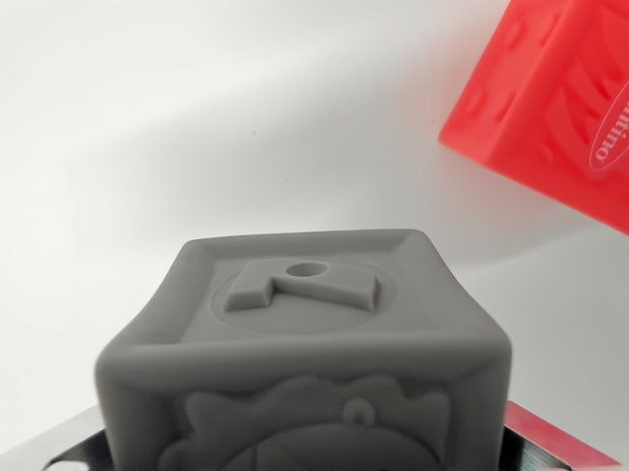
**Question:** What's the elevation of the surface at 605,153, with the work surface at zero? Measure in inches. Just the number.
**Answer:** 2.1

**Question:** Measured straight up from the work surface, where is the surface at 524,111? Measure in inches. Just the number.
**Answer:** 2.1

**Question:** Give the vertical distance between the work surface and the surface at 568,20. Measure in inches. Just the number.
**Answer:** 2.0

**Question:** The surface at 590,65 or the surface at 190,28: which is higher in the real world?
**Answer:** surface at 590,65

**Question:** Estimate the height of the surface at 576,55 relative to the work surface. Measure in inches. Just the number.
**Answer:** 2.1

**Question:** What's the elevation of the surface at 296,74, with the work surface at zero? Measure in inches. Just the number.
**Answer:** 0.0

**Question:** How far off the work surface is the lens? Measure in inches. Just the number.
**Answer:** 7.2

